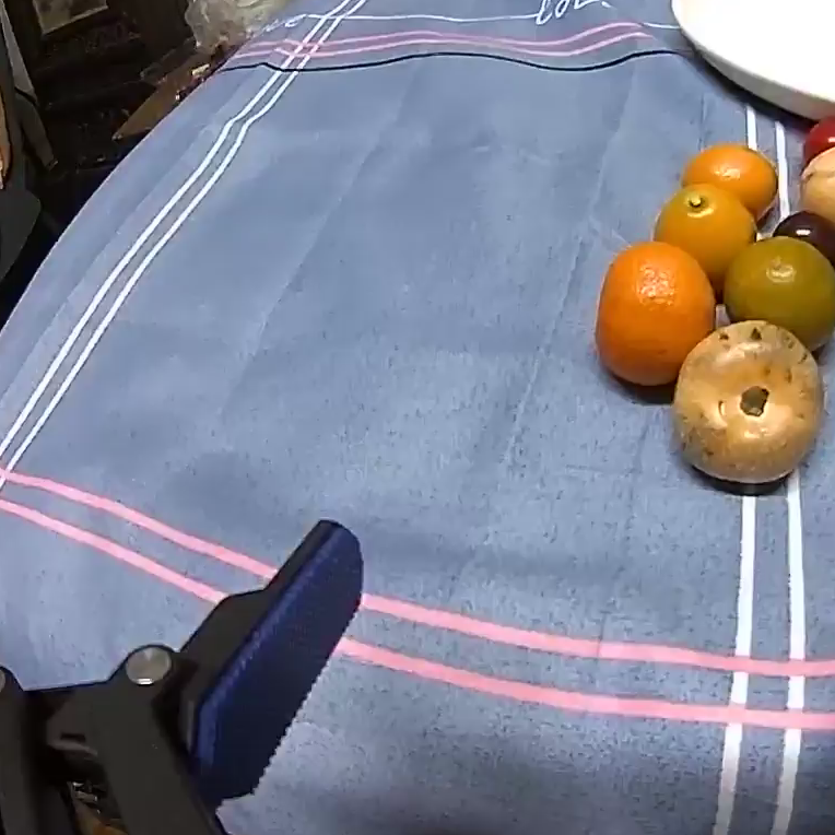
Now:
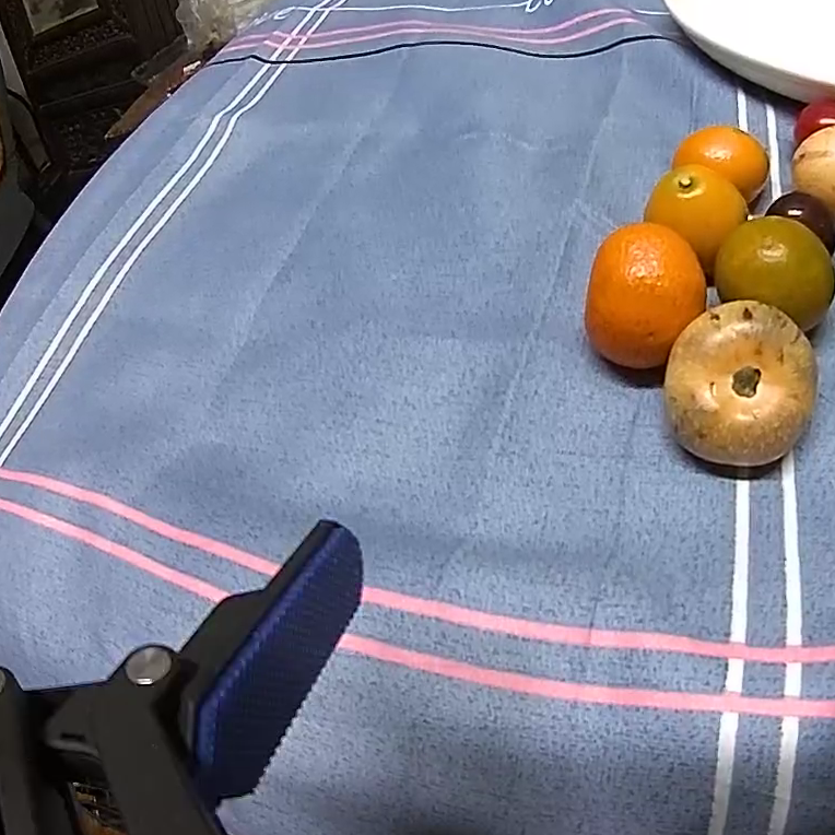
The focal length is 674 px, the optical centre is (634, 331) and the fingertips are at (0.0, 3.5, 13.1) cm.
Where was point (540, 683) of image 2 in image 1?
[549, 693]
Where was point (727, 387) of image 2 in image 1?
[735, 406]
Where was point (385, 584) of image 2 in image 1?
[397, 594]
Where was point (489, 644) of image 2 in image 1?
[499, 654]
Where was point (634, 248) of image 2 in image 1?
[645, 267]
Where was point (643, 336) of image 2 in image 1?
[653, 353]
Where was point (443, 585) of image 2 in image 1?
[454, 596]
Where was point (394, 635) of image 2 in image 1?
[405, 645]
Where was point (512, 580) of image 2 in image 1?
[523, 592]
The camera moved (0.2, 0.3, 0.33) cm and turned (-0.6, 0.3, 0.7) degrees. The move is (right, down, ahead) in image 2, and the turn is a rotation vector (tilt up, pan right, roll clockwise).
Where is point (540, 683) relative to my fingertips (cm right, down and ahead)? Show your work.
In image 1: (549, 693)
Lens distortion: too large to triangulate
Depth by eye ≈ 14.2 cm
Right of the camera ≈ -2.2 cm
Down from the camera ≈ 8.3 cm
From the fingertips = (right, down, depth) − fingertips = (-2.2, 8.3, 14.2) − (0.0, 3.5, 13.1) = (-2.2, 4.8, 1.1) cm
Between the fingers? no
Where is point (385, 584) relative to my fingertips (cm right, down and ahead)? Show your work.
In image 1: (397, 594)
Lens distortion: too large to triangulate
Depth by eye ≈ 16.2 cm
Right of the camera ≈ -6.7 cm
Down from the camera ≈ 6.8 cm
From the fingertips = (right, down, depth) − fingertips = (-6.7, 6.8, 16.2) − (0.0, 3.5, 13.1) = (-6.7, 3.3, 3.1) cm
Between the fingers? no
